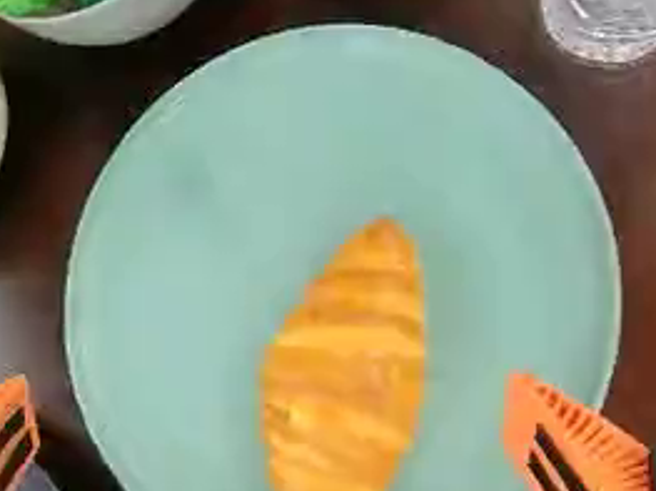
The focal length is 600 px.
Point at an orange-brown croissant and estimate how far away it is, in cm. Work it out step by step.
Pixel: (340, 370)
Endpoints: (263, 391), (422, 391)
Apparent size = 422 − 263 = 159 px
Actual size ≈ 6.4 cm
Depth = focal length × actual size ÷ apparent size = 600 × 6.4 ÷ 159 = 24.2 cm
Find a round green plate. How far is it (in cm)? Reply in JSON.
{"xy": [308, 133], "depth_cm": 29.4}
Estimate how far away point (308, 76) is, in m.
0.294
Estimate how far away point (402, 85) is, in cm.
27.8
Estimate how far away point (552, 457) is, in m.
0.151
